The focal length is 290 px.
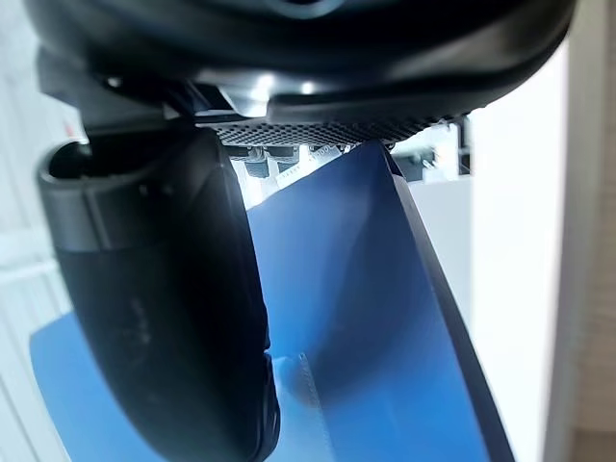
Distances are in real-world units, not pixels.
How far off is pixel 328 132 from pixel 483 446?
0.297ft

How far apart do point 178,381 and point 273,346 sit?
3.9 cm

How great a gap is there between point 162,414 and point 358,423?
58 mm

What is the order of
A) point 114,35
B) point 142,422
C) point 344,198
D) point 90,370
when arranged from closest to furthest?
point 114,35
point 142,422
point 344,198
point 90,370

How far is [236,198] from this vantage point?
0.069m

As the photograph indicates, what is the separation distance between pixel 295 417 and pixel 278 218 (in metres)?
0.066

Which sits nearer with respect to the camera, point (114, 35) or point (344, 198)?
point (114, 35)

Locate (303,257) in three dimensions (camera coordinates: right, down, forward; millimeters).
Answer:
(-3, 8, 95)

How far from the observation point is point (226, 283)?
6.5cm

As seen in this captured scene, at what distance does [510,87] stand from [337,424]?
0.340ft

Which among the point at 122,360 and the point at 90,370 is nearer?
the point at 122,360

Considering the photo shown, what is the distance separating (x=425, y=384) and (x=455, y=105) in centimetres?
7.5

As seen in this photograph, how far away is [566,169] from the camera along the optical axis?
0.162m

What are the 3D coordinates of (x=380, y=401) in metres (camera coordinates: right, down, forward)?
(0.021, 0.052, 0.089)

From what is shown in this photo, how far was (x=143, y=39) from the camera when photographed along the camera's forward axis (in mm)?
47

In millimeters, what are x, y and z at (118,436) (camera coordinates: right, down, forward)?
(-106, 111, 158)

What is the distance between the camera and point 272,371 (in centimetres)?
9.2

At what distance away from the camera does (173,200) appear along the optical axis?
51mm

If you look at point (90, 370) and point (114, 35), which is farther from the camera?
point (90, 370)

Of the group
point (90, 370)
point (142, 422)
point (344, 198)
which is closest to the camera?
point (142, 422)

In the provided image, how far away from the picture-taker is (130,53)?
4.8 centimetres

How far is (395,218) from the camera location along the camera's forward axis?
87mm

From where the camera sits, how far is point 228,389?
6.7cm
